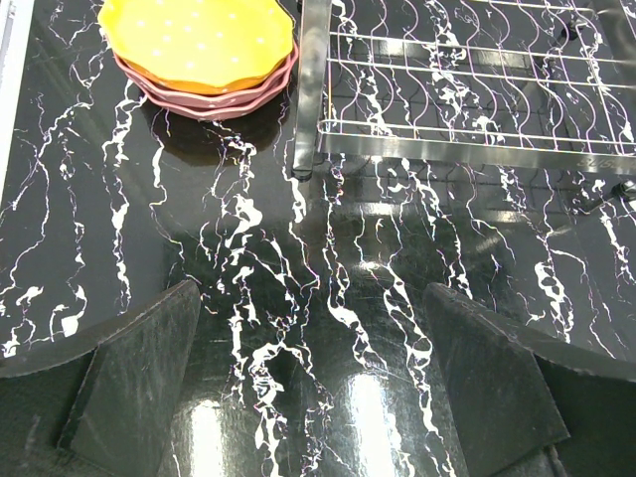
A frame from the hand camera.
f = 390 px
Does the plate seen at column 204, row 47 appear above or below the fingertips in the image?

The plate seen at column 204, row 47 appears above the fingertips in the image.

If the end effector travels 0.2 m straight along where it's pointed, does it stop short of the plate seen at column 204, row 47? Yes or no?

Yes.

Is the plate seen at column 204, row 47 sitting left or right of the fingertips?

Left, that's it.

